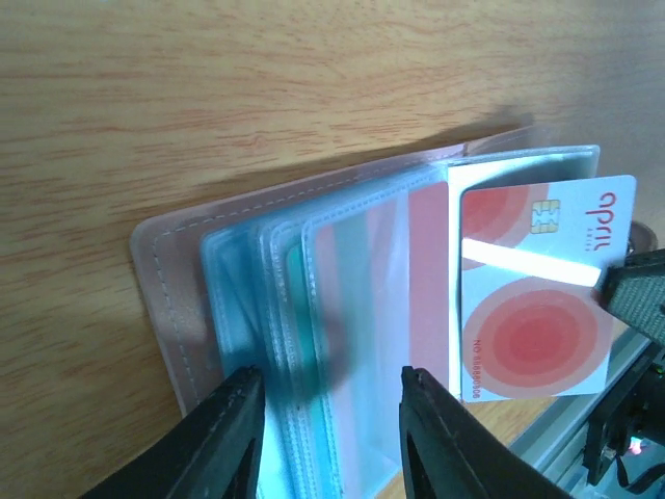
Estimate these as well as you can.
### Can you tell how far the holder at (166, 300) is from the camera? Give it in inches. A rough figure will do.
3 in

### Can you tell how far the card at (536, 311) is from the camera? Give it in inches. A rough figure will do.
6 in

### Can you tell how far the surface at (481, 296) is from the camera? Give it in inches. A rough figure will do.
5 in

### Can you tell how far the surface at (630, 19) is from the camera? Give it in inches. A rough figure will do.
8 in

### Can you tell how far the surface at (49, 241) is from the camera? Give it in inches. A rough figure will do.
3 in

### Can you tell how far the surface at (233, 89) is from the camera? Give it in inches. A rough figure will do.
3 in

